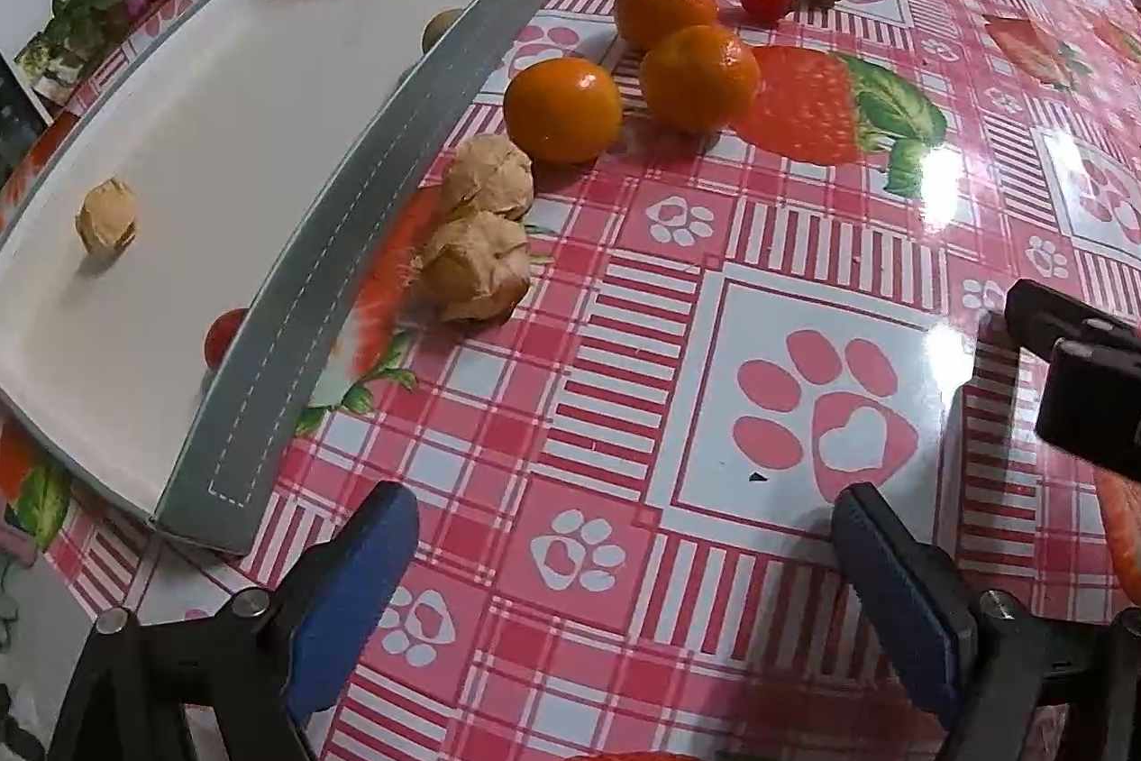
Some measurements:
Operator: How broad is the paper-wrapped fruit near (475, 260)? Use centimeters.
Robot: roughly 2.6 centimeters
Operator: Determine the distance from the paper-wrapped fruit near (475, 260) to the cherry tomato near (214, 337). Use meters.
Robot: Approximately 0.074 meters.
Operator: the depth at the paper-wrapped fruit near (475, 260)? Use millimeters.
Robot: Close to 123 millimeters.
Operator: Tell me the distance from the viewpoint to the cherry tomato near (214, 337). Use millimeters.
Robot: It's roughly 115 millimeters from the lens.
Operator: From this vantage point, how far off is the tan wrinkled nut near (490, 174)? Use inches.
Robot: That's 5.4 inches.
